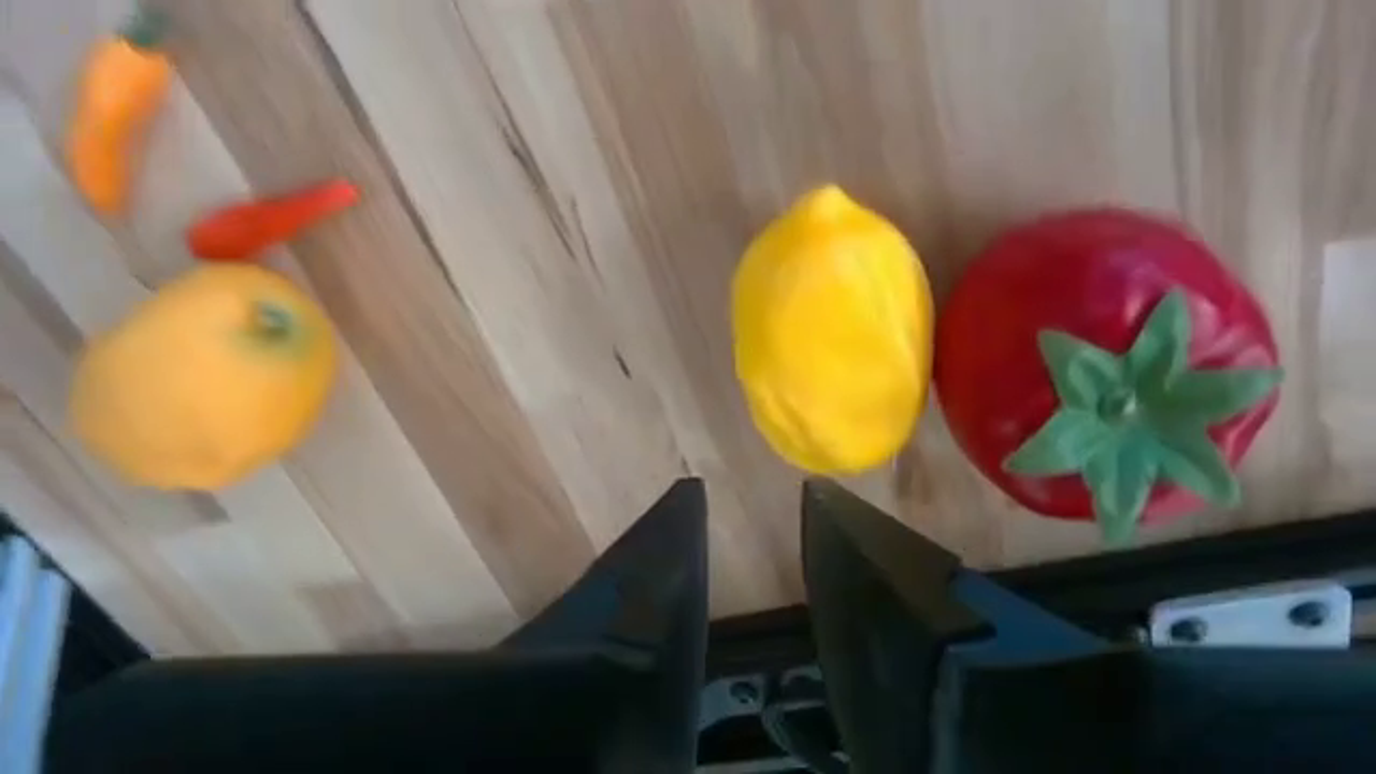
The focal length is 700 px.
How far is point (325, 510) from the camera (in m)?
0.247
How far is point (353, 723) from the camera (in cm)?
3.4
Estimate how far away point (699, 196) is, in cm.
17.9
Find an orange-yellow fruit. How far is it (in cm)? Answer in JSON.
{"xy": [203, 375], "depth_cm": 16.8}
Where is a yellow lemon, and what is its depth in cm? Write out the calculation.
Pixel: (833, 327)
Endpoints: (732, 331), (932, 331)
Apparent size = 932 − 732 = 200 px
Actual size ≈ 4.5 cm
Distance = focal length × actual size ÷ apparent size = 700 × 4.5 ÷ 200 = 15.8 cm
